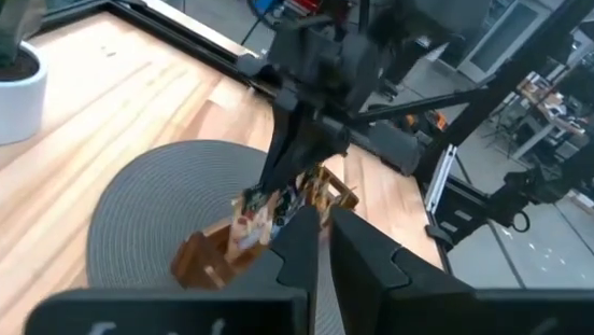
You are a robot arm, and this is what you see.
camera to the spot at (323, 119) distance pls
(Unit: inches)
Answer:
11.2 in.
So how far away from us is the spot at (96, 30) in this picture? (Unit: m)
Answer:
0.579 m.
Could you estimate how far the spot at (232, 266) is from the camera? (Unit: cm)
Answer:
31.5 cm.
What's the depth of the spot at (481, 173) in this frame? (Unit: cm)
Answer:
376.1 cm.
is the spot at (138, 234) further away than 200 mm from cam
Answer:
Yes.
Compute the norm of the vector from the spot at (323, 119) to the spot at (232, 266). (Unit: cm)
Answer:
15.4 cm.
